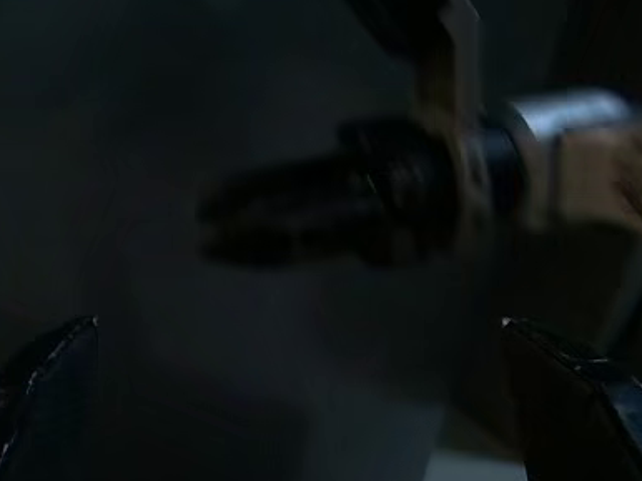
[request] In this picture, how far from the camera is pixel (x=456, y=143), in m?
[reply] around 0.308 m
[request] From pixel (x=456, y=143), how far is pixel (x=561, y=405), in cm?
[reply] around 22.8 cm
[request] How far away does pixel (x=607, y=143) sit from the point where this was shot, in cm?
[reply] around 31.1 cm
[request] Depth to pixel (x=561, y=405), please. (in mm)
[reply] around 91 mm
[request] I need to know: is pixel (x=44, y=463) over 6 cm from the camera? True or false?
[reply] true
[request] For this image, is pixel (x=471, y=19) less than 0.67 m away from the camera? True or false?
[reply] true
